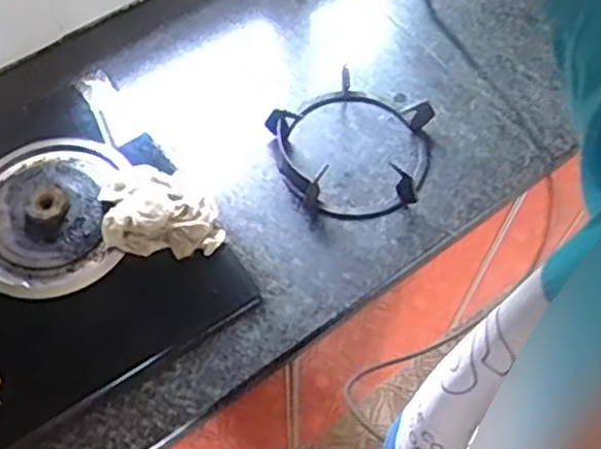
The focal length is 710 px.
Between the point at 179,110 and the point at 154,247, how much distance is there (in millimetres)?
223

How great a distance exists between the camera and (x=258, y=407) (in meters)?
1.411

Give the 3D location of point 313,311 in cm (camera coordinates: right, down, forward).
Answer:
(1.5, 9.9, 81.7)

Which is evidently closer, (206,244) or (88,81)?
(206,244)

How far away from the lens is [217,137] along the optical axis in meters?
0.953

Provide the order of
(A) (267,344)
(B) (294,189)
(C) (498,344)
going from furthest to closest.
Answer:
(B) (294,189) > (A) (267,344) > (C) (498,344)

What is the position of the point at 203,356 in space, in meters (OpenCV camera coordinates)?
(-0.108, 0.148, 0.797)

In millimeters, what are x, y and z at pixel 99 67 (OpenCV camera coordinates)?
(-284, -222, 990)

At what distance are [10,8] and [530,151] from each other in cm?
71.6

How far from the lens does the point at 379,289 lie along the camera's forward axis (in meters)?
0.841

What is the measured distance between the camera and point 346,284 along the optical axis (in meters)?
0.840

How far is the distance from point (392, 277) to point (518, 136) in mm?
258

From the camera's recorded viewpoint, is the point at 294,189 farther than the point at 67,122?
No

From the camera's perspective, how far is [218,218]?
86.9cm

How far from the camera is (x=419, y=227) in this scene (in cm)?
86.6

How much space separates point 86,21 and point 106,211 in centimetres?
34.6

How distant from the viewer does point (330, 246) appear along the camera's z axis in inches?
33.83

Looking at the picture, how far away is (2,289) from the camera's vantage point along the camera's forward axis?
2.707 ft

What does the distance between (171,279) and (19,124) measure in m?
0.346

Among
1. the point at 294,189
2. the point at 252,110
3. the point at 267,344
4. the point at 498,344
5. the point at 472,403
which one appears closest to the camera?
the point at 498,344

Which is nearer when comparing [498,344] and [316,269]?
[498,344]

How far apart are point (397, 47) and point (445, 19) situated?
108 mm

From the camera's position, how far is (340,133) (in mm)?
937
